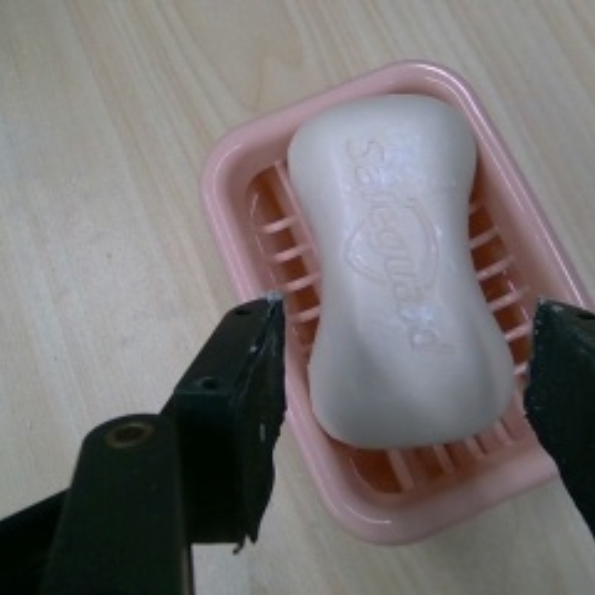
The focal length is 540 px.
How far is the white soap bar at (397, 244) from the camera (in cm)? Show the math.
Real size ≈ 8.8 cm
Edges: (384, 98), (417, 444)
Size in pixels = √((417 - 384)² + (444 - 98)²) = 348 px
Depth = focal length × real size / size in pixels = 540 × 8.8 / 348 = 13.7 cm
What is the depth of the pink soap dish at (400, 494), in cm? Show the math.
Real size ≈ 12.1 cm
Edges: (315, 95), (500, 502)
Size in pixels = √((500 - 315)² + (502 - 95)²) = 447 px
Depth = focal length × real size / size in pixels = 540 × 12.1 / 447 = 14.6 cm
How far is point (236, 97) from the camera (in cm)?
19.4
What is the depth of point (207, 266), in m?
0.181
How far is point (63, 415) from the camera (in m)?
0.173
